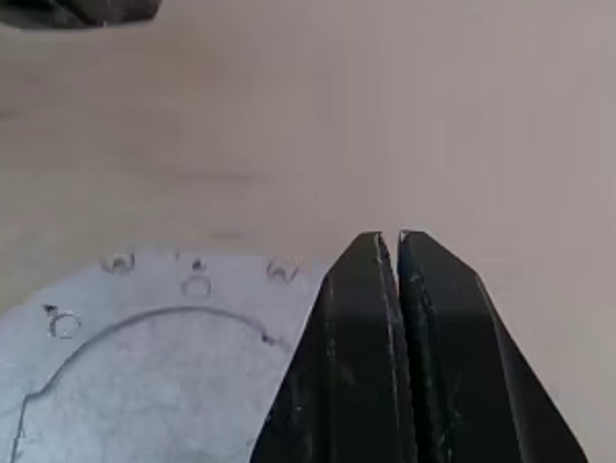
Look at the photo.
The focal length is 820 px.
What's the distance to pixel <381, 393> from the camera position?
I'd estimate 72 mm.
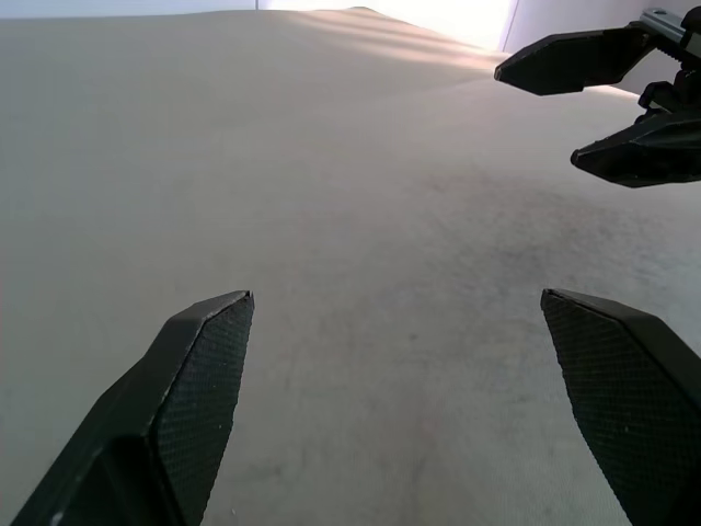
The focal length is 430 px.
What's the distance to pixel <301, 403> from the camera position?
I'd estimate 153 mm.
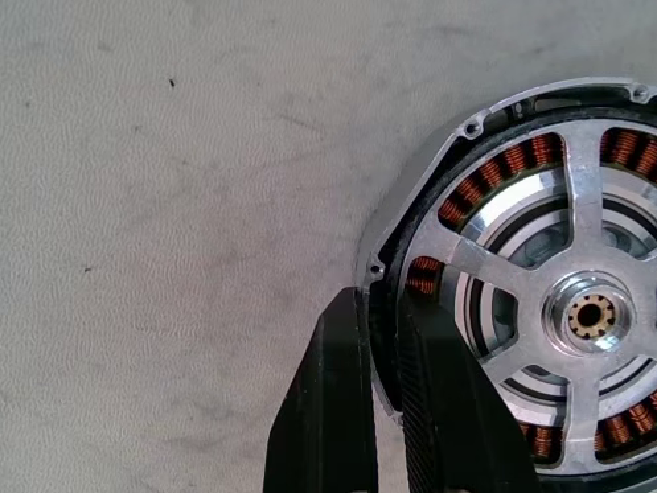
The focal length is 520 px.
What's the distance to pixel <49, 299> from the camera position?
I'd estimate 111 mm.
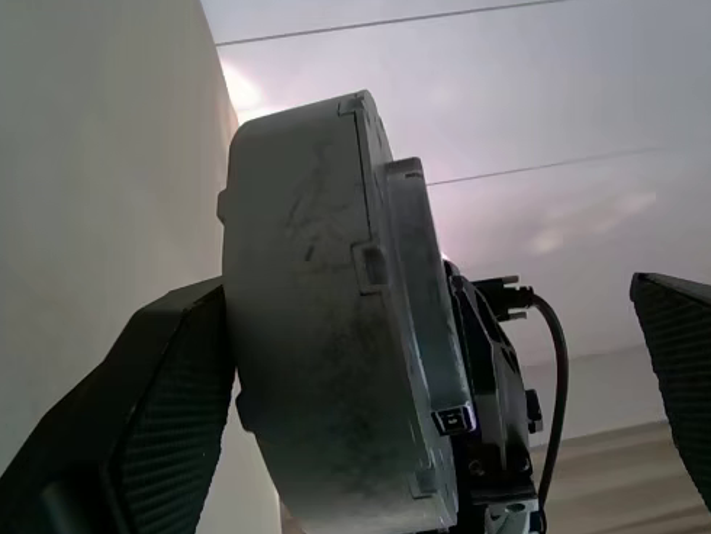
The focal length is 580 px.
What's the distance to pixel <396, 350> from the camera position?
I'd estimate 83 mm.
